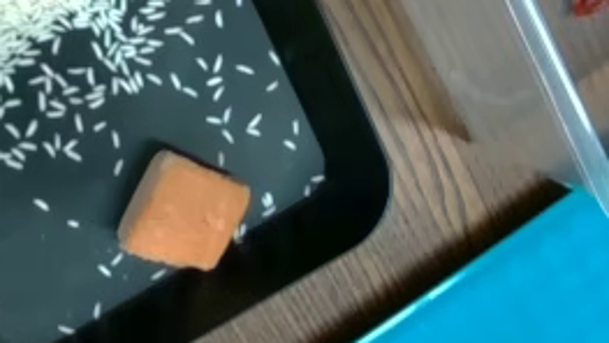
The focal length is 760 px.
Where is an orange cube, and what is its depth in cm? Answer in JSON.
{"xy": [188, 207], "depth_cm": 27.3}
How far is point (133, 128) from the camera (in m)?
0.285
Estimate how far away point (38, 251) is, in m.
0.288
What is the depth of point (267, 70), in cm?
29.2
